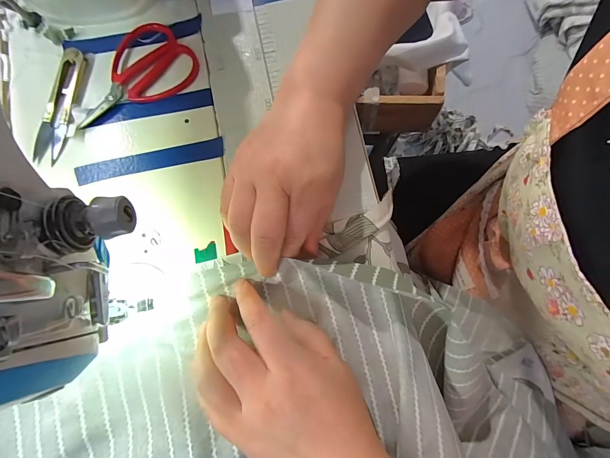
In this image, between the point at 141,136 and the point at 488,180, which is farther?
the point at 488,180

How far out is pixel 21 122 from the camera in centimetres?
26.3

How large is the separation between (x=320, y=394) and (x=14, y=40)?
1.311 ft

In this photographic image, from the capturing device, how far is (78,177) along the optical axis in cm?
25.9

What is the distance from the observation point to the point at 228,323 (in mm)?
211

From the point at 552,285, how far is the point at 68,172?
39.5 cm

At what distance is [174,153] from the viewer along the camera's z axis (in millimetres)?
263

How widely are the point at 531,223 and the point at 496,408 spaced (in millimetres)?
179

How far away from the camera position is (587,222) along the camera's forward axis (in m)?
0.210

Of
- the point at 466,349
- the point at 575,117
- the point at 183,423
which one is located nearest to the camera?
the point at 575,117

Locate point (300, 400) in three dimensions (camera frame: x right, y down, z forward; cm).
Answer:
(-0.3, 10.2, 18.4)

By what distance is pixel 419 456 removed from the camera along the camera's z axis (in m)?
0.208

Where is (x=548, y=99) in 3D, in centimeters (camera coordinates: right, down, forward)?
(80.6, -42.7, 102.0)

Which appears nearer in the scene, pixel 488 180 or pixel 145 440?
pixel 145 440

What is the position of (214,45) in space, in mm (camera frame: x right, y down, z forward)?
(-82, -165, 278)

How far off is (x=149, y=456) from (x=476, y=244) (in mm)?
403

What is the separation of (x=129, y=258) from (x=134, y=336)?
60 millimetres

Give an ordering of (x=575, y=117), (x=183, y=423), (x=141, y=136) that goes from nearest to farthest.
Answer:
1. (x=575, y=117)
2. (x=183, y=423)
3. (x=141, y=136)

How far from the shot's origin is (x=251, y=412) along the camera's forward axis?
0.605 ft

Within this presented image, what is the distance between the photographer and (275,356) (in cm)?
19.3

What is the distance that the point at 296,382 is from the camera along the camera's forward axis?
18.8cm

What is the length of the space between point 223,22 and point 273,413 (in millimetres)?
320

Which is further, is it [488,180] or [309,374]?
[488,180]
